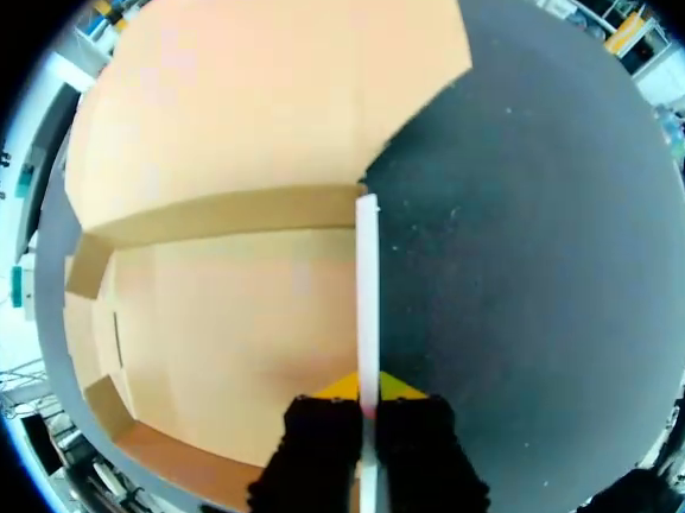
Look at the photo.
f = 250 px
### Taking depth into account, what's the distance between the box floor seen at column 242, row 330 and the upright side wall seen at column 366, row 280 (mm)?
Around 73 millimeters.

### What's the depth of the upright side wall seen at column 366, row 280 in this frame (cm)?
7.2 centimeters.

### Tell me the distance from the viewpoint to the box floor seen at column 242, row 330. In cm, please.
Looks like 11.0 centimeters.

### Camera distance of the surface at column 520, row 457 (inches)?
I'd estimate 3.3 inches.

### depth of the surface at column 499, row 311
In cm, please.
Roughly 10.1 centimeters.

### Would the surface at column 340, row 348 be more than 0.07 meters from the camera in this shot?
yep

